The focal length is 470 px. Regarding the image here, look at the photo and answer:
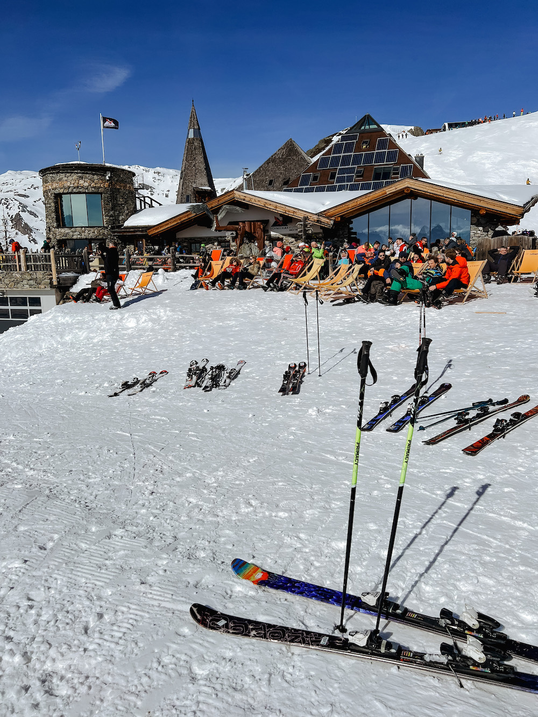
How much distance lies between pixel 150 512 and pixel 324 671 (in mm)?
2103

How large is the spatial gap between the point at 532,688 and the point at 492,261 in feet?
45.9

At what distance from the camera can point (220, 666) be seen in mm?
2512

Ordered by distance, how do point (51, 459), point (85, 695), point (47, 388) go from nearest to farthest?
point (85, 695), point (51, 459), point (47, 388)

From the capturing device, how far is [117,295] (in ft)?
44.4

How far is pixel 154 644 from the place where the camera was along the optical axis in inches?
104

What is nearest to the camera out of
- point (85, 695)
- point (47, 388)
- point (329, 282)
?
point (85, 695)

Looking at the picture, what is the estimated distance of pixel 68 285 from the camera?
17469 millimetres

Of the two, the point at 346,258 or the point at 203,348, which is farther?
the point at 346,258

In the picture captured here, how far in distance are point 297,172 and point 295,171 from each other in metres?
0.30

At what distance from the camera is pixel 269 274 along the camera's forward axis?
15.6 metres

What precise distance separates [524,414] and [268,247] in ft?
46.2

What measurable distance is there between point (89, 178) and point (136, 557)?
104ft

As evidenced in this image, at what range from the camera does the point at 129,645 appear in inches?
104

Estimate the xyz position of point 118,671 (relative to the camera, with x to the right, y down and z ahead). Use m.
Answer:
(-0.79, 1.64, 2.48)

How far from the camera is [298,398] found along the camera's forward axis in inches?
279

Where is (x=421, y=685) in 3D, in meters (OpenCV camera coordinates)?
(0.76, 1.64, 2.37)

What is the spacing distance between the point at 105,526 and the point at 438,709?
8.88 ft

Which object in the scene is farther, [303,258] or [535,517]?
[303,258]

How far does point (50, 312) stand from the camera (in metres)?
13.7

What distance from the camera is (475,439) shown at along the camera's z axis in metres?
5.24

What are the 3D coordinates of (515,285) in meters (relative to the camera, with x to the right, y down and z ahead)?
(6.83, -2.02, 13.12)
